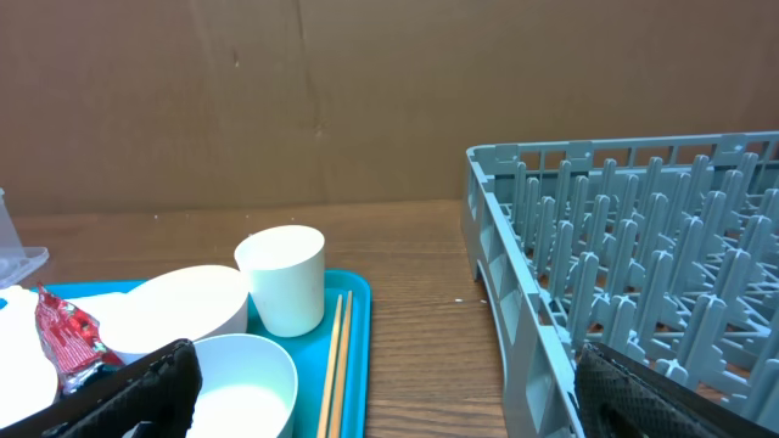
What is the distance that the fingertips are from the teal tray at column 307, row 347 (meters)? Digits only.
0.281
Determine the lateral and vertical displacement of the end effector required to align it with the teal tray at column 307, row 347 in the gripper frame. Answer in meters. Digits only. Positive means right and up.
[-0.072, -0.182]
